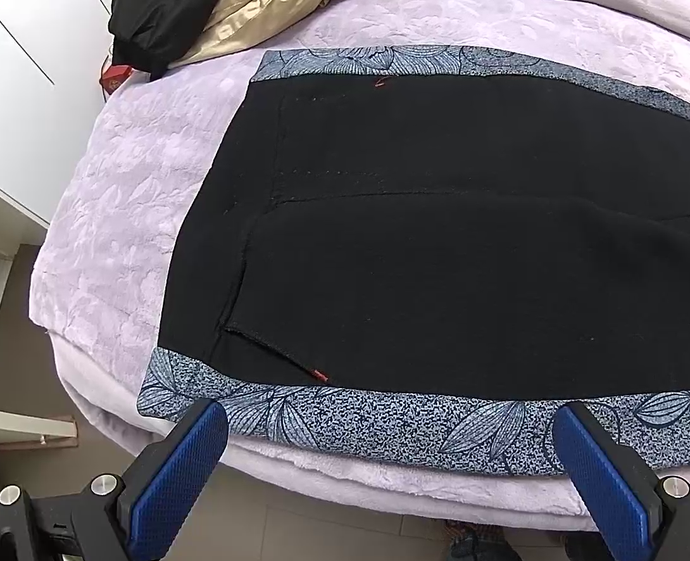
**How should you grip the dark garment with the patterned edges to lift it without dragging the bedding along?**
Pinch only its edge, gently

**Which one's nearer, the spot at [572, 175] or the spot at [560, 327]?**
It's the spot at [560, 327].

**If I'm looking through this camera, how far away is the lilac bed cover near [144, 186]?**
Depth: 34.9 centimetres.

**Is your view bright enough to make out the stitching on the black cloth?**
Yes, the light is even enough that the seams can be seen on the dark cloth.

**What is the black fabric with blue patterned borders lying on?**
A pale lilac bed cover

